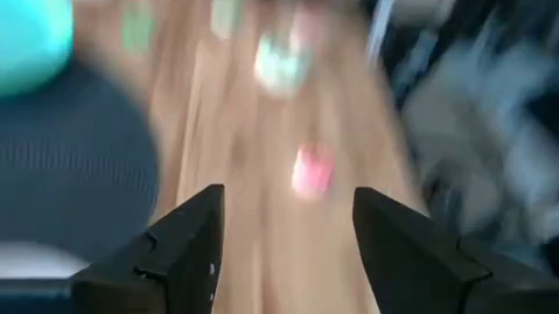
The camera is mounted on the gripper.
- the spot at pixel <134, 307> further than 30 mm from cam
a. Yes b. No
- a
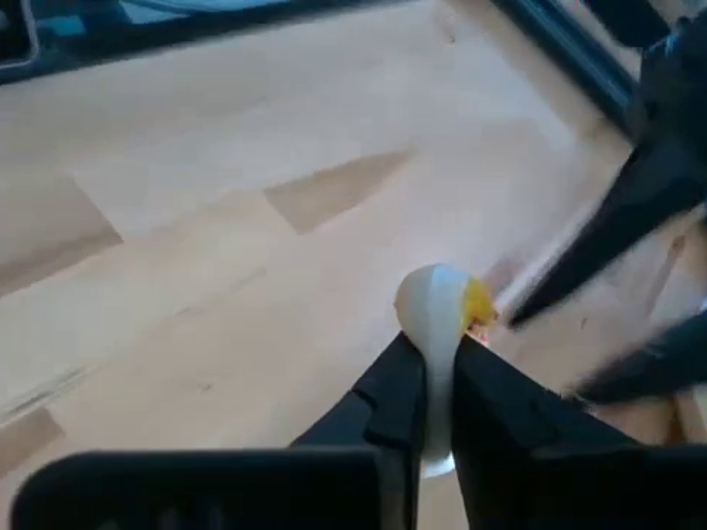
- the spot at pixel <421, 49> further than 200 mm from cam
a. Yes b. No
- a
